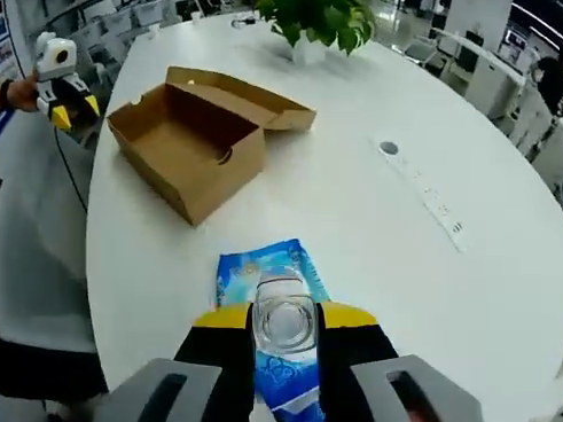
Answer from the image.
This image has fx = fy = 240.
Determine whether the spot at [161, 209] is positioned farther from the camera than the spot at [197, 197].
yes

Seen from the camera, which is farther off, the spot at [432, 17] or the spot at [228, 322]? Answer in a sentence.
The spot at [432, 17] is the farther one.

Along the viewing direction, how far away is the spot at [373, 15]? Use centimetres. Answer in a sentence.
It's 52.4 cm away.

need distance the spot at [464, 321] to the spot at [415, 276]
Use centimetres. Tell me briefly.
11.8 cm or so.

